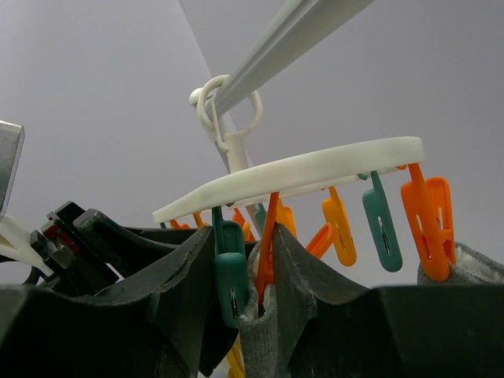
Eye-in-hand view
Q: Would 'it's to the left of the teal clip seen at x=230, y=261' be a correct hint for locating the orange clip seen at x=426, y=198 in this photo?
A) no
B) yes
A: A) no
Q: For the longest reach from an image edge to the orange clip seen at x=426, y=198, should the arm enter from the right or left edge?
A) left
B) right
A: A) left
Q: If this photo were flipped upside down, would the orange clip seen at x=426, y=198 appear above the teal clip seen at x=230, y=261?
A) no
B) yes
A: A) no
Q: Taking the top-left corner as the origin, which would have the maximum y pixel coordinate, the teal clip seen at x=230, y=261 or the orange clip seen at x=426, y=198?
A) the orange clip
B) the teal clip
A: B) the teal clip
